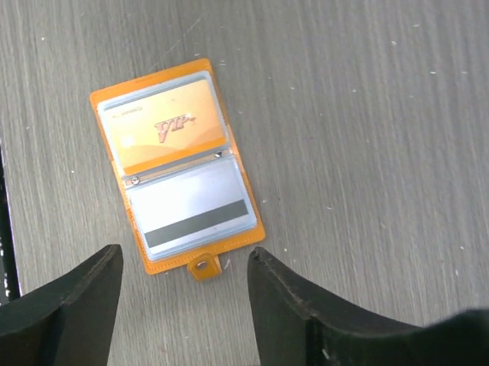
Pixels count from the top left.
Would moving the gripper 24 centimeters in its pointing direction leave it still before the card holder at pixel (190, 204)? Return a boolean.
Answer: false
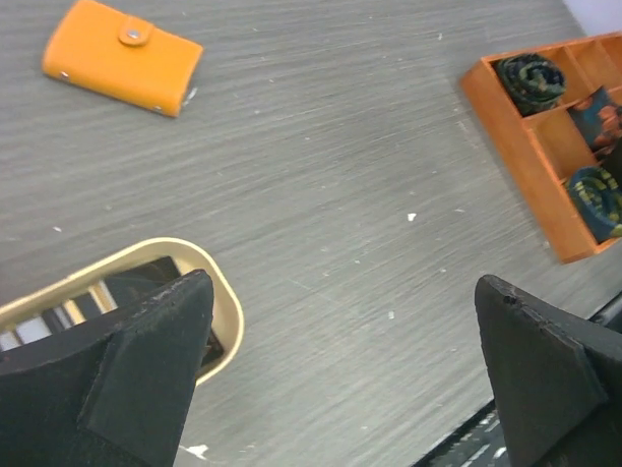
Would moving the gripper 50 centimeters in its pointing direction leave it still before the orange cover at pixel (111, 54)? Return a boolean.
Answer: false
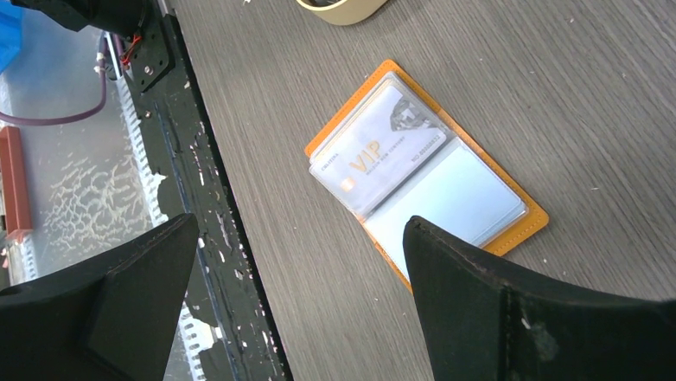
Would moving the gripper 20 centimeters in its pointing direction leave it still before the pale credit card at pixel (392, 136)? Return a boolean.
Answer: false
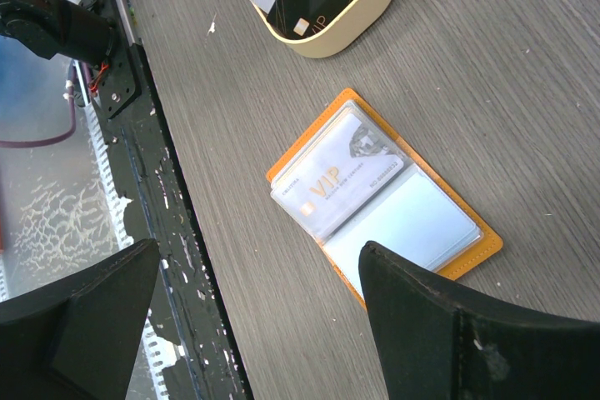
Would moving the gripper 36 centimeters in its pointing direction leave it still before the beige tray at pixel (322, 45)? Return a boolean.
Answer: false
